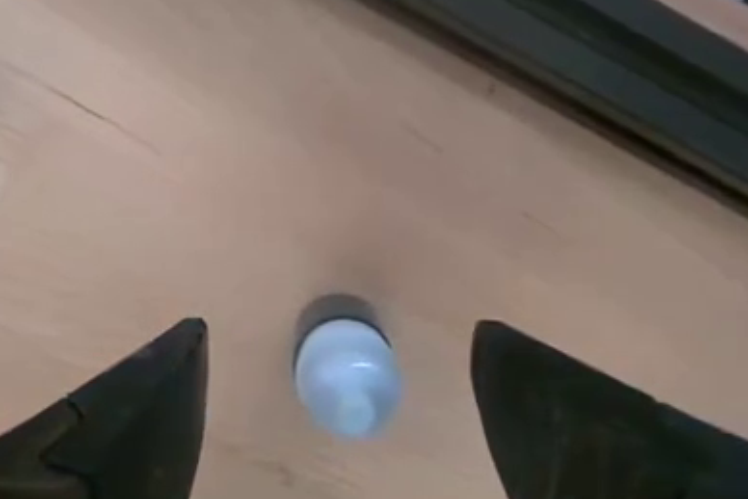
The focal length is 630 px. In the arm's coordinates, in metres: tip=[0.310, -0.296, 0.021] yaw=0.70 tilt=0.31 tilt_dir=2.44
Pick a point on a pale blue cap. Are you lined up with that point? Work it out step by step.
Pale blue cap: pixel (346, 372)
Spot straight below the gripper: (348, 363)
Offset right in the image: about -0.001 m
Offset up in the image: about 0.001 m
Image right, in the arm's axes = (cos(yaw), sin(yaw)) = (cos(0.70), sin(0.70)) = (0.765, 0.644)
Image up, in the arm's axes = (-sin(yaw), cos(yaw)) = (-0.644, 0.765)
Move = offset right * image right + offset up * image up = -0.001 * (0.765, 0.644) + 0.001 * (-0.644, 0.765) = (-0.001, 0.000) m
Target = tip + move = (0.310, -0.296) + (-0.001, 0.000) = (0.309, -0.296) m
Length of the move = sqrt((-0.001)^2 + 0.000^2) = 0.001 m
Lined up (within 0.02 m)? 0.001 < 0.02, so yes
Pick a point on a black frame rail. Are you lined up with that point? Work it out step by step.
Black frame rail: pixel (579, 43)
Spot straight below the gripper: (348, 363)
Offset right in the image: about 0.044 m
Offset up in the image: about 0.058 m
Image right, in the arm's axes = (cos(yaw), sin(yaw)) = (cos(0.70), sin(0.70)) = (0.765, 0.644)
Image up, in the arm's axes = (-sin(yaw), cos(yaw)) = (-0.644, 0.765)
Move = offset right * image right + offset up * image up = 0.044 * (0.765, 0.644) + 0.058 * (-0.644, 0.765) = (-0.004, 0.073) m
Target = tip + move = (0.310, -0.296) + (-0.004, 0.073) = (0.306, -0.223) m
Length of the move = sqrt((-0.004)^2 + 0.073^2) = 0.073 m
Lined up (within 0.02 m)? 0.073 >= 0.02, so no
